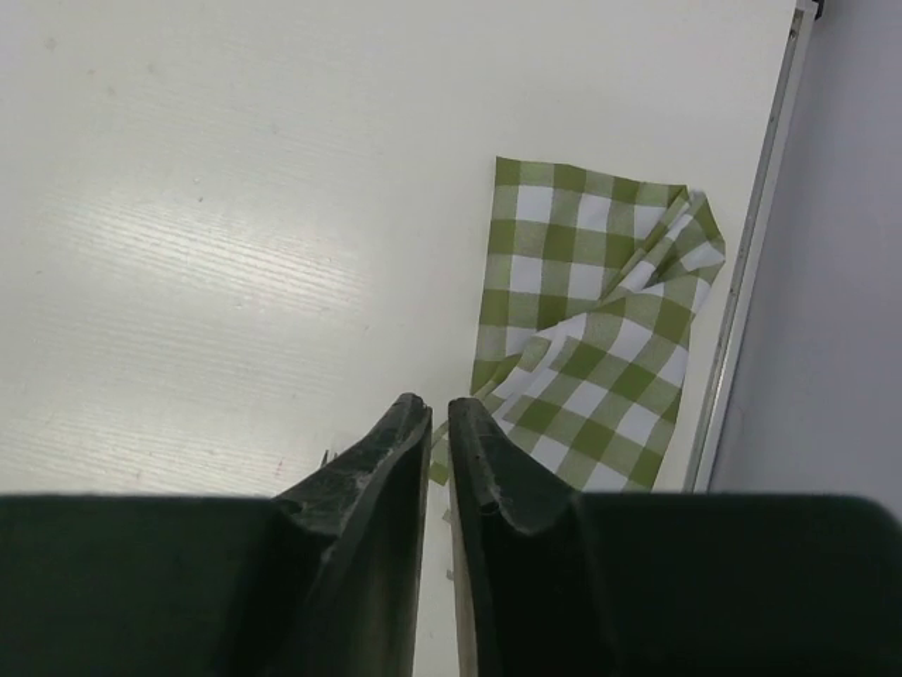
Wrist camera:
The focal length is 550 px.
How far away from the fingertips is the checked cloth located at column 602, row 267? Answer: 0.283 meters.
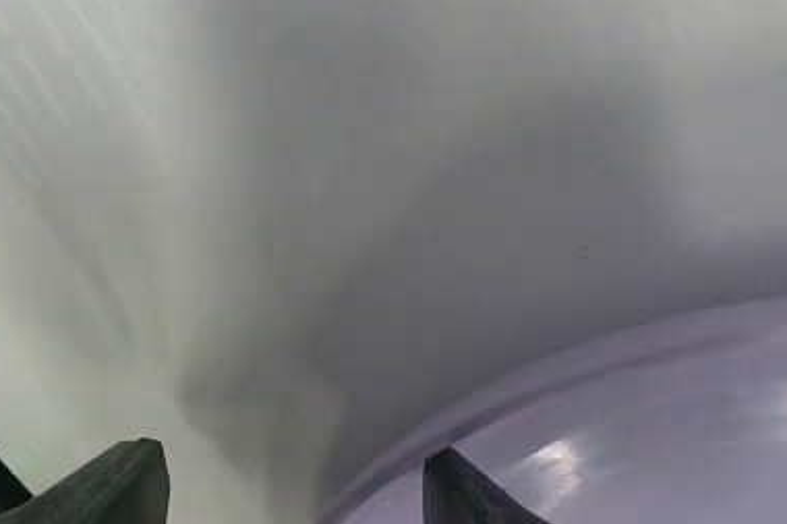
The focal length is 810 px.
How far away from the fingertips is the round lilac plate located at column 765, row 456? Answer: 0.088 meters.
